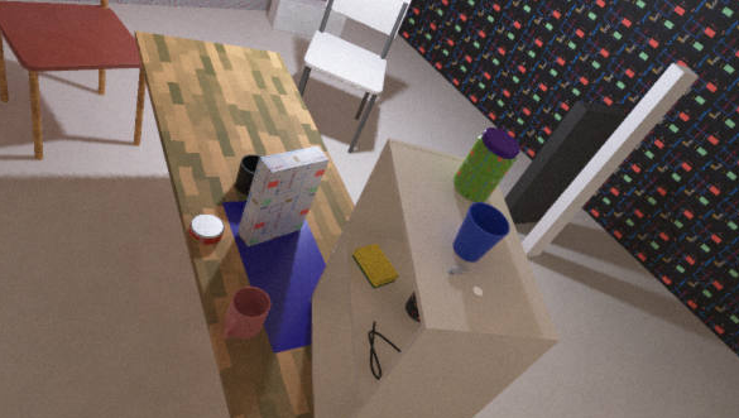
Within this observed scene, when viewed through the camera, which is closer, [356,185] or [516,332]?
[516,332]

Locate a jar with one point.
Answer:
(485,164)

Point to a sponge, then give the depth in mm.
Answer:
[375, 265], 1126 mm

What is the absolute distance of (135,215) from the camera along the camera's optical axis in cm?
224.5

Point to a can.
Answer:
(206, 229)

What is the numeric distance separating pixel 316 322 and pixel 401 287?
308 mm

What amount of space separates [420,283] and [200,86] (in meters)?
1.39

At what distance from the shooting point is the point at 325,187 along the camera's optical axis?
1739 millimetres

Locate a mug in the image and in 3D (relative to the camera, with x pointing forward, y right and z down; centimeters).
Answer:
[250,307], at (130.6, -29.2, 24.8)

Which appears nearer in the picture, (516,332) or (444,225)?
(516,332)

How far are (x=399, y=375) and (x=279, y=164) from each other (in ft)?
2.18

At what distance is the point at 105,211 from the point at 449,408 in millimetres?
1788

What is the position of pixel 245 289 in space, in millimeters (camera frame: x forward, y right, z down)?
(1250, -291, 195)

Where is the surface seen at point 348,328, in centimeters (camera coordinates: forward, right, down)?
(135.6, -5.5, 32.1)

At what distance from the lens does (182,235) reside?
2252 millimetres

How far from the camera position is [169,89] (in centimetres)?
180.7

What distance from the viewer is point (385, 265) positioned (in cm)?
113.7

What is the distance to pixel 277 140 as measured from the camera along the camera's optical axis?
71.67 inches

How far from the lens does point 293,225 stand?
1.52m

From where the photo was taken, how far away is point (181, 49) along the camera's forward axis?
1.99m
